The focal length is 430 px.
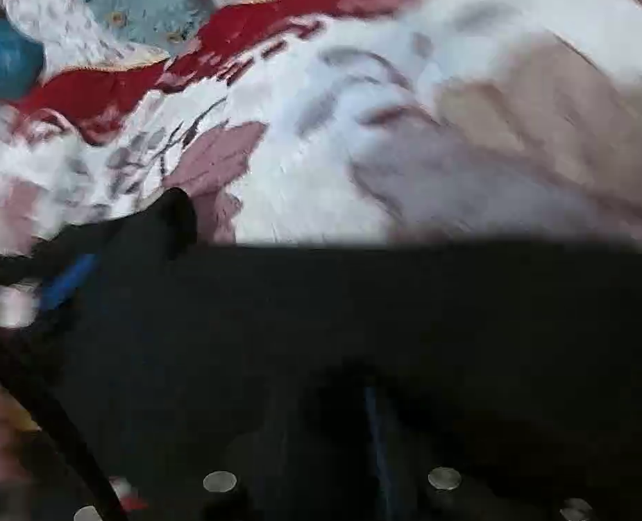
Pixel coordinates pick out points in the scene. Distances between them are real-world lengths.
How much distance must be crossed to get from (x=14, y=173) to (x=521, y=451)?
72.1cm

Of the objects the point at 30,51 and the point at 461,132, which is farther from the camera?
the point at 30,51

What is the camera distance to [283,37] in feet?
0.82

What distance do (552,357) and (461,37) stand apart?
0.12 m

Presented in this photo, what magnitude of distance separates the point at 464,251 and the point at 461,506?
0.06 m

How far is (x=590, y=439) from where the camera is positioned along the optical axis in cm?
7.0

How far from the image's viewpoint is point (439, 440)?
3.54 inches

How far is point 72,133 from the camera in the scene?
0.56 metres

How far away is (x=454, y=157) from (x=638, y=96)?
0.06 meters

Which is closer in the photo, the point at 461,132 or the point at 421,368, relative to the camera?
the point at 421,368

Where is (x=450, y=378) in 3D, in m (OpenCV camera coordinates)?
(0.030, 0.027, 0.094)

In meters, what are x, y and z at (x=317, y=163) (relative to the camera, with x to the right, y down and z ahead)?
(-0.001, -0.039, 0.167)

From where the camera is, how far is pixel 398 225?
127 mm

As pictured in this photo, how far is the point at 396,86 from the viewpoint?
15.1 centimetres

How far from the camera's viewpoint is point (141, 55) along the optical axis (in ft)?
1.72

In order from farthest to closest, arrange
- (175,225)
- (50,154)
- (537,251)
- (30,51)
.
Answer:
1. (30,51)
2. (50,154)
3. (175,225)
4. (537,251)

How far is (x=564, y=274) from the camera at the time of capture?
0.09 metres

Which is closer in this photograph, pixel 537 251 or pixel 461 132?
pixel 537 251

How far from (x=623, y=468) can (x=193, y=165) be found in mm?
239

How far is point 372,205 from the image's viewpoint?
137mm

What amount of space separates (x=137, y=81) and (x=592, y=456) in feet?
2.08

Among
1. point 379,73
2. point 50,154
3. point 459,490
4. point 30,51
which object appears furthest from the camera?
point 30,51

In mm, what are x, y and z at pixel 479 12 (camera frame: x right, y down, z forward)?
(59, -95, 136)
